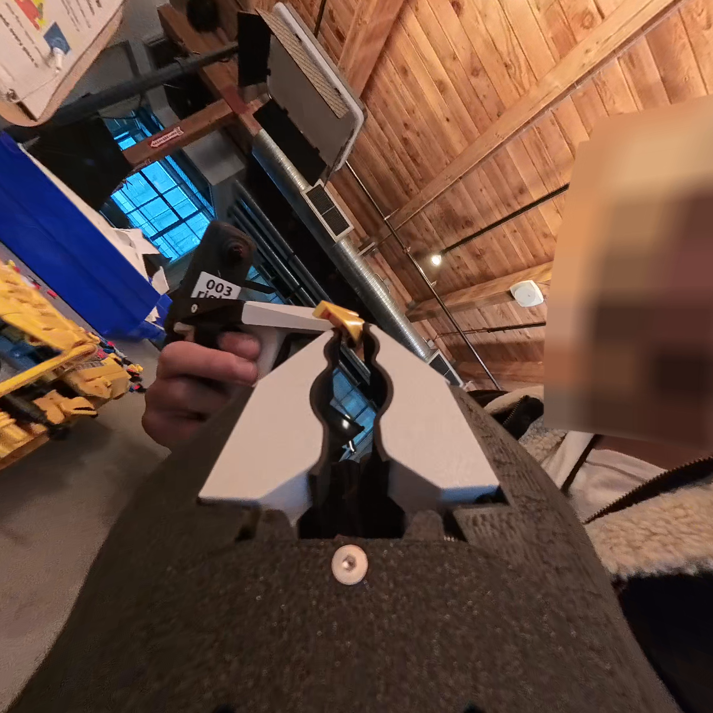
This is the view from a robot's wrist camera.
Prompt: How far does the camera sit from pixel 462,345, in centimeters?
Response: From the lens, pixel 462,345 is about 469.5 cm away.

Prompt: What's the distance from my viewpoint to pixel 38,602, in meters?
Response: The range from the camera to pixel 38,602 is 0.124 m.

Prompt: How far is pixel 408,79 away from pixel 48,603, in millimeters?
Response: Measured in 3D, the distance from pixel 408,79 to pixel 48,603 is 3595 mm.

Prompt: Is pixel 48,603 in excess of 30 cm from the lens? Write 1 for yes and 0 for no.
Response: 0

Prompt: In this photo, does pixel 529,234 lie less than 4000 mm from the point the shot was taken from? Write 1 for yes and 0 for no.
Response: 1

